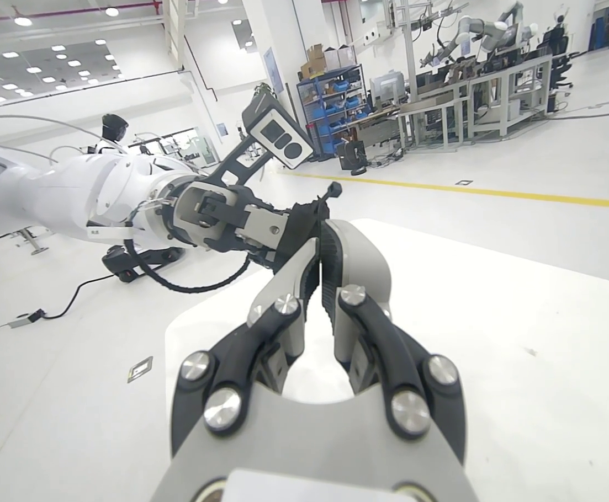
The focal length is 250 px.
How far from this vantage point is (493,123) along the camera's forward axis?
2.98 metres

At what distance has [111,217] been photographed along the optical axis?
26.5 centimetres

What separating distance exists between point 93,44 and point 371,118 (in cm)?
643.3

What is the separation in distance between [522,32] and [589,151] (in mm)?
1927

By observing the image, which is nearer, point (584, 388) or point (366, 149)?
point (584, 388)

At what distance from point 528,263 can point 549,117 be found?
14.361 ft

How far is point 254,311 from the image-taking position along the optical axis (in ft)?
0.29

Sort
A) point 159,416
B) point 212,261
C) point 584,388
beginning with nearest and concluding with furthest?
point 584,388
point 159,416
point 212,261

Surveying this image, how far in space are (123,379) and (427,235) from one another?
1824mm

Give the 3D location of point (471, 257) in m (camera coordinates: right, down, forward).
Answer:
(0.320, 0.012, 0.450)

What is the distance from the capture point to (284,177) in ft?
15.52

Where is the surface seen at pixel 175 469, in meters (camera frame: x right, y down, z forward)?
(-0.025, 0.042, 0.052)

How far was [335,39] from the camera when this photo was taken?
19.484 feet

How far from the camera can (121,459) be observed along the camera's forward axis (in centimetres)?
114.0

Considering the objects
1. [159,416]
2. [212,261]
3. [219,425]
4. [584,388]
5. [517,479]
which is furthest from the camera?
[212,261]

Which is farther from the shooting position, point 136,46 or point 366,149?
point 136,46

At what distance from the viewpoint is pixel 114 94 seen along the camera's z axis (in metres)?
5.68

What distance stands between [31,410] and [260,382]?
2.31 metres

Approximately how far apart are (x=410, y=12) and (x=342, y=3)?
3.60m

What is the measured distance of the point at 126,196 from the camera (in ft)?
0.82

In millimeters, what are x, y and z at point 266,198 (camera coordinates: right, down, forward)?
(-572, -842, 3860)

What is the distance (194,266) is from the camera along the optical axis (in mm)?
2634

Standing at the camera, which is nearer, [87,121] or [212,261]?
[212,261]
